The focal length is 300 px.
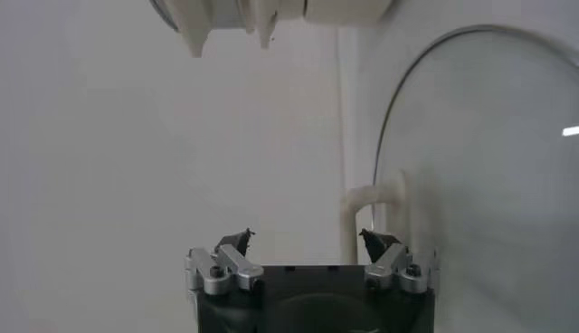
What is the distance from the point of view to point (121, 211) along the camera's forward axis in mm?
531

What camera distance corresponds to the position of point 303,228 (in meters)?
0.562

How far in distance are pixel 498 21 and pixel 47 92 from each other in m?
0.667

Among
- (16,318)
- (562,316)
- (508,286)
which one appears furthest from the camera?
(16,318)

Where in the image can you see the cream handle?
(351,217)

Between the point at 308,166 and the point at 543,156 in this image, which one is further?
the point at 308,166

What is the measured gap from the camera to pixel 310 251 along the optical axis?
561mm

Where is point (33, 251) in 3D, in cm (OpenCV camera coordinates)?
(-44.9, 14.5, 51.3)

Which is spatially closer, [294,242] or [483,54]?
[483,54]

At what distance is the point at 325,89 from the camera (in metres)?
0.579

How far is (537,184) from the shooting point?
137 millimetres

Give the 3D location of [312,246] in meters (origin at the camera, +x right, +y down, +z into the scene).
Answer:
(0.040, 0.148, 0.561)

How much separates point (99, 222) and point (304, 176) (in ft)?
1.242

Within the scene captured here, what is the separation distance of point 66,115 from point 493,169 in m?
0.642

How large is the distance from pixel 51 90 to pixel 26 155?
0.404 ft

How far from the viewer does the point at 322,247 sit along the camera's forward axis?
1.851 feet

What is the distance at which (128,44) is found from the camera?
548 mm

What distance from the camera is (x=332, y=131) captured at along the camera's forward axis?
1.891 feet
